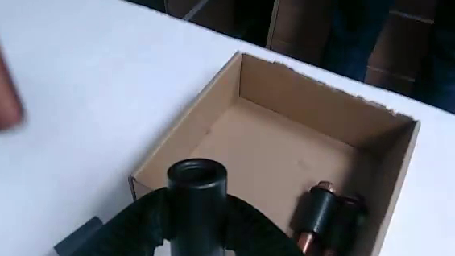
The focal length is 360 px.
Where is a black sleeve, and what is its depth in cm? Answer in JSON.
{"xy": [196, 212], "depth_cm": 12.4}
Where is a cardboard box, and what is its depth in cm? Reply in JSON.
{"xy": [324, 116], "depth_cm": 31.8}
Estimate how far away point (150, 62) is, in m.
0.376
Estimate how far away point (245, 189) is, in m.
0.289
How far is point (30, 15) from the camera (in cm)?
41.9
